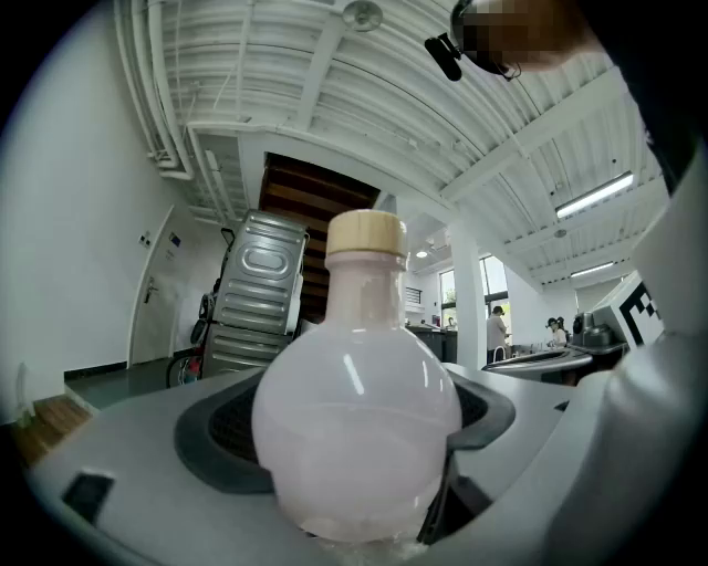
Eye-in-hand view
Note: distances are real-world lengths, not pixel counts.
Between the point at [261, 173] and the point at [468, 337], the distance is 2688 millimetres.
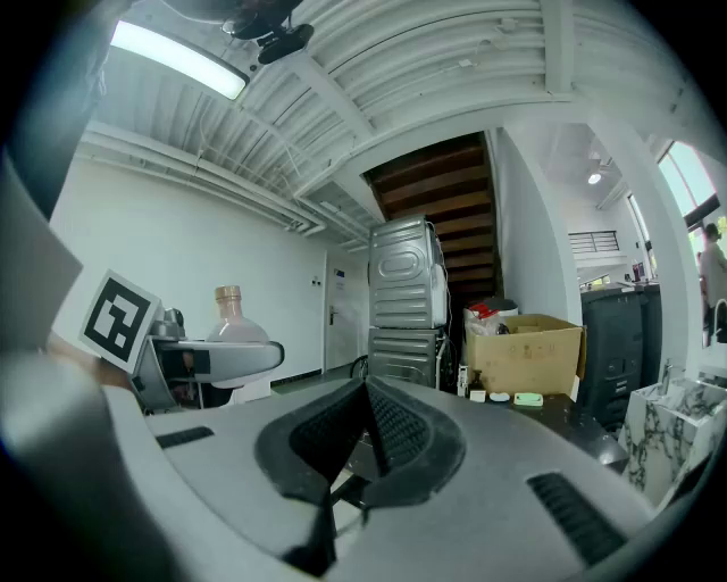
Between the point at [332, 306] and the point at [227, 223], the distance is 1973 millimetres.
